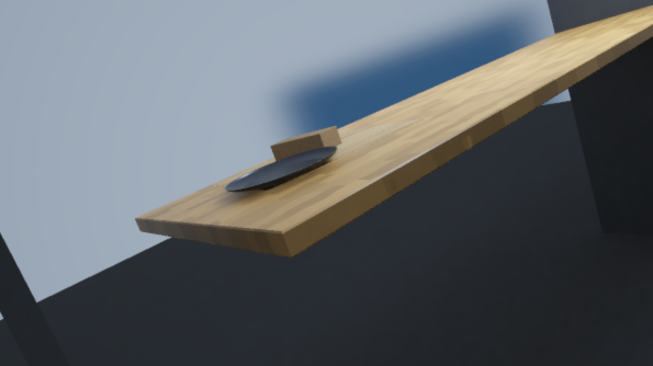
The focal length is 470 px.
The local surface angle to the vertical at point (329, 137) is 1 deg.
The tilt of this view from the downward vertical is 78 deg.
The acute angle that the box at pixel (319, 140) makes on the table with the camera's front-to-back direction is 46 deg.
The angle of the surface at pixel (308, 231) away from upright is 0 deg.
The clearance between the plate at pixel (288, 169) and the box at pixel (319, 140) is 1.2 inches.
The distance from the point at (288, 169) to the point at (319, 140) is 4.1 inches.
